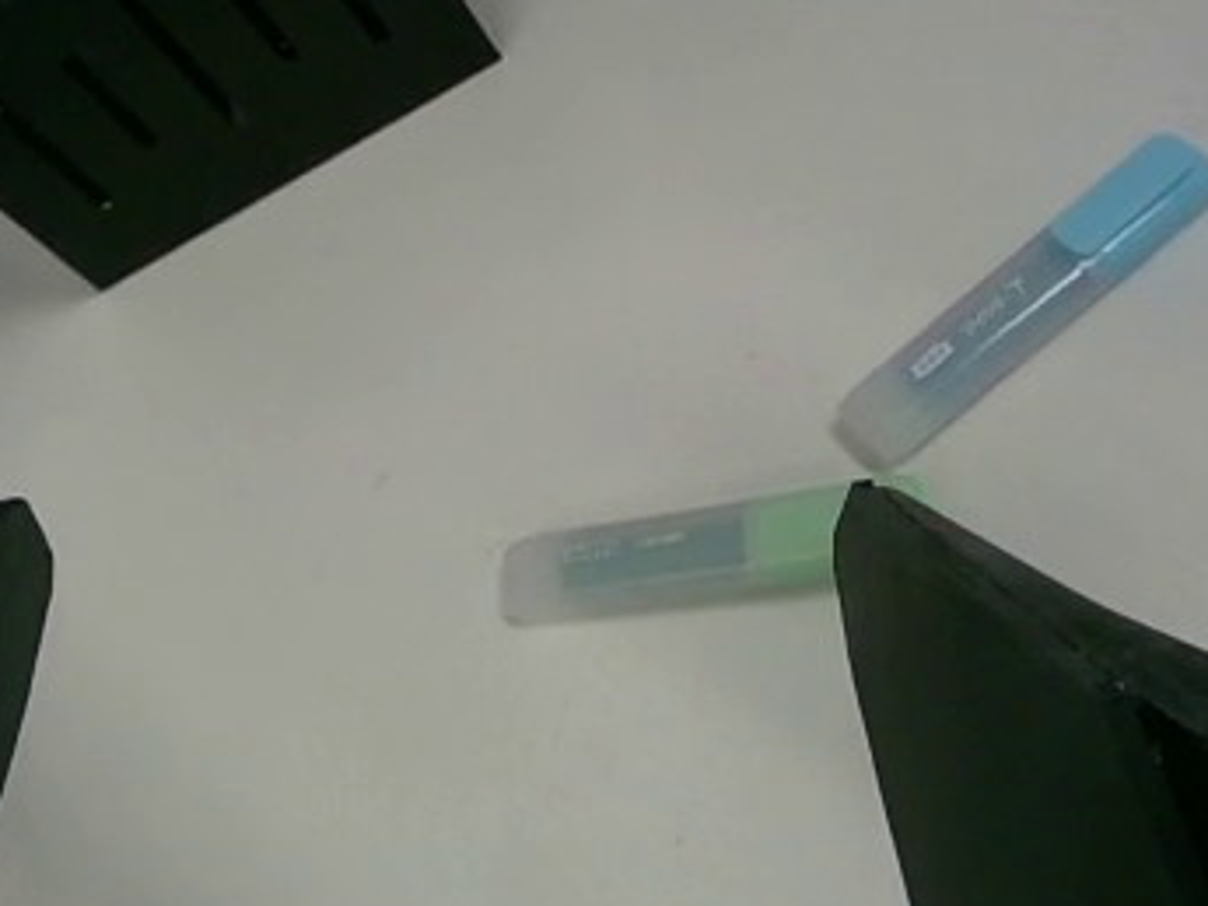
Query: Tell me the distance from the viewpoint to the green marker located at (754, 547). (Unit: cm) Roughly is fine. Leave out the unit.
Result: 36
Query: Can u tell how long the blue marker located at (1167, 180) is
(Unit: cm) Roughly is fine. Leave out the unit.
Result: 12
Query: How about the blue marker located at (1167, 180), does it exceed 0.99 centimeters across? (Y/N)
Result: Y
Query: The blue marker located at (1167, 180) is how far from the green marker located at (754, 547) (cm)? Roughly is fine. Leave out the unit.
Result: 14
